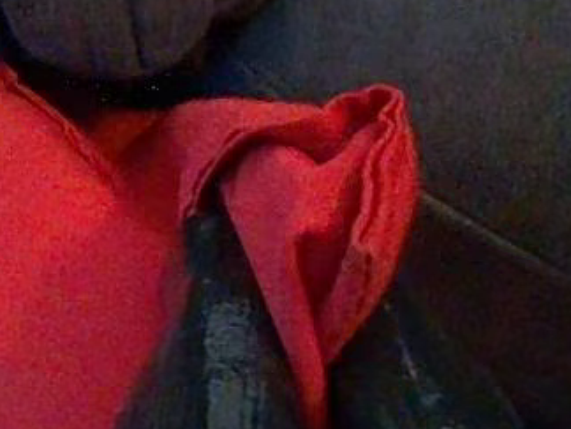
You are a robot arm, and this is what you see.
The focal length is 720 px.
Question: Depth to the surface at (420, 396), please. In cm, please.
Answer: 6.1

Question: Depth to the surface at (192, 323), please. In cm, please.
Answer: 6.4

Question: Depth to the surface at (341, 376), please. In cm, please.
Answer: 6.5

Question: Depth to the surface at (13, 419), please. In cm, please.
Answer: 10.9

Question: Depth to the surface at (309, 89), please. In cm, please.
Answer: 19.7

